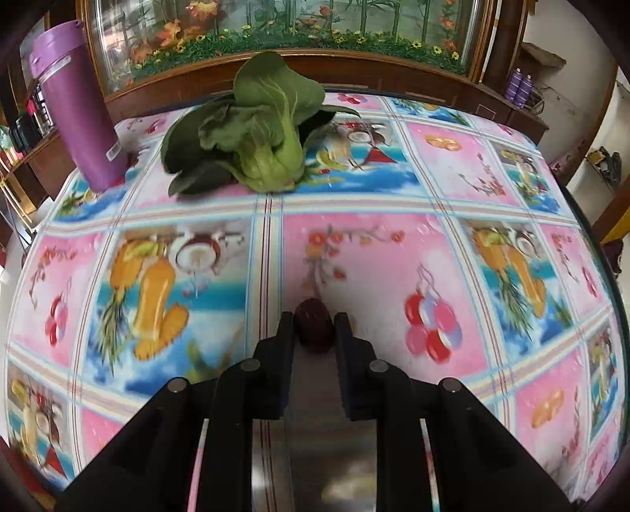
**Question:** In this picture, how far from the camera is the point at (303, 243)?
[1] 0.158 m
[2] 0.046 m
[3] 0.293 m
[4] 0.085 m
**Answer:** [1]

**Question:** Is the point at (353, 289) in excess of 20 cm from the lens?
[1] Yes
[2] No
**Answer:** [2]

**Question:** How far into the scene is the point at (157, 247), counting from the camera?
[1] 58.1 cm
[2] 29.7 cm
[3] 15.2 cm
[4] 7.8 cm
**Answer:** [3]

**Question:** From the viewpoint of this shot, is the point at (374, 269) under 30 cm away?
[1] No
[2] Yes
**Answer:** [2]

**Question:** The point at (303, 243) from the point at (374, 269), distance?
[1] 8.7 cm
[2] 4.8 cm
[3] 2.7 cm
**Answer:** [2]

